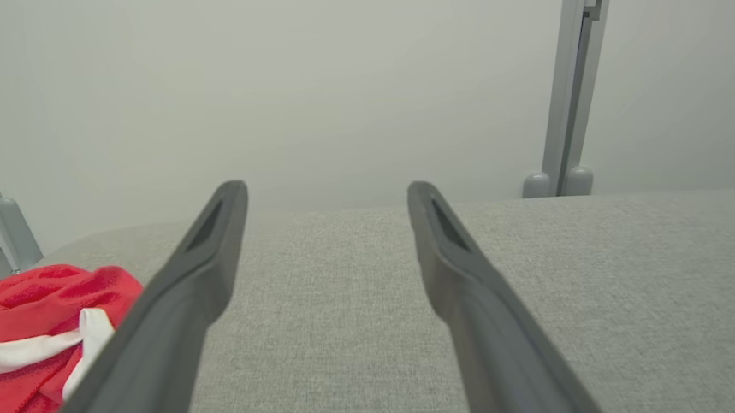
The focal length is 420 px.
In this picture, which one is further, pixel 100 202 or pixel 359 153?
pixel 100 202

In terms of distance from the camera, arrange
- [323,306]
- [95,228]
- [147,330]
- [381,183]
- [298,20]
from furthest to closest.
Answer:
[95,228]
[381,183]
[298,20]
[323,306]
[147,330]

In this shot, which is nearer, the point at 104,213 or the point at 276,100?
the point at 276,100

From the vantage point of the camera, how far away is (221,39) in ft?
1.845

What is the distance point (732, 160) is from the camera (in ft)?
2.161

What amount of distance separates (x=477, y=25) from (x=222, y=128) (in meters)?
0.404

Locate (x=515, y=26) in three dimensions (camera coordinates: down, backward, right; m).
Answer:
(-0.242, -0.549, 0.200)

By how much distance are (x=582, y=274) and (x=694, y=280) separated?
65mm

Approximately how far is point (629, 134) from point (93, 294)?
27.81 inches

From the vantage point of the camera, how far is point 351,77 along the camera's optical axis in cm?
58.8

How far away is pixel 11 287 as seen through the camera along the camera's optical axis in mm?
263

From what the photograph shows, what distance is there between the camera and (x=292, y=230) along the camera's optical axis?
0.375 m

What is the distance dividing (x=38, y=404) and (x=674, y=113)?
0.785 meters

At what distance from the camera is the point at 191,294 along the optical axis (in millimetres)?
73

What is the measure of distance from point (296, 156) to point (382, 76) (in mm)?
186

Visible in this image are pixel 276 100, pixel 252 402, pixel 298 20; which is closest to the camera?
pixel 252 402

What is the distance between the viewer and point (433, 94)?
0.599 meters

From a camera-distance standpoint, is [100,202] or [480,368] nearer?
[480,368]

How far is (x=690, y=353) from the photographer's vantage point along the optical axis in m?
0.230

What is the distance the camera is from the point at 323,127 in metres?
0.629

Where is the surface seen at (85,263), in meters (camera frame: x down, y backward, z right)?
(0.052, -0.362, -0.253)

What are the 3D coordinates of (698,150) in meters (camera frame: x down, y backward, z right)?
(-0.086, -0.651, 0.508)

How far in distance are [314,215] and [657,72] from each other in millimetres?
538
